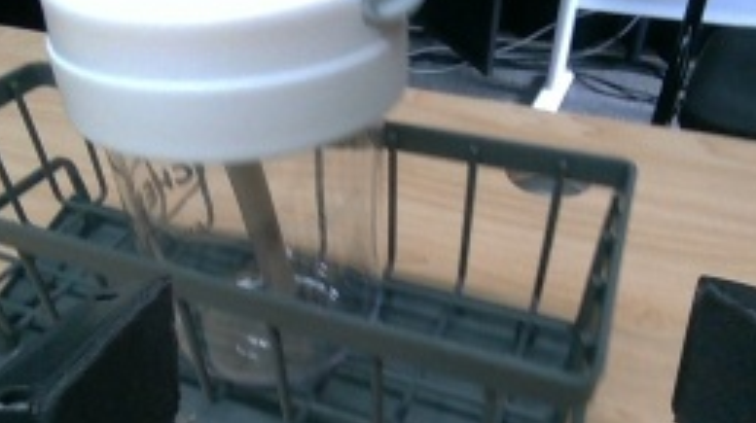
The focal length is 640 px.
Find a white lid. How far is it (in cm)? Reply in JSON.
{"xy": [229, 33], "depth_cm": 11.8}
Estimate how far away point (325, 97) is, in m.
0.130
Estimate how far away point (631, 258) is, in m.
0.314
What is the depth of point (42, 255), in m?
0.175
